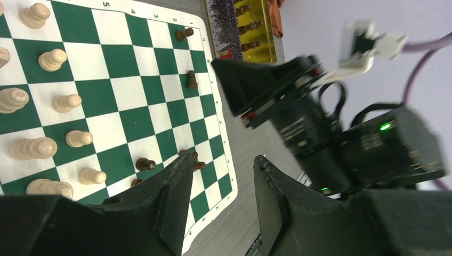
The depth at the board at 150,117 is 29 cm.
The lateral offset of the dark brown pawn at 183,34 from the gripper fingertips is 6 cm left.
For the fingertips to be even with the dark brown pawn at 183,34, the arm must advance 24 cm.
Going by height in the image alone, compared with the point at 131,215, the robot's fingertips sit higher.
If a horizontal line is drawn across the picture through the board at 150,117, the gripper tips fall below it.
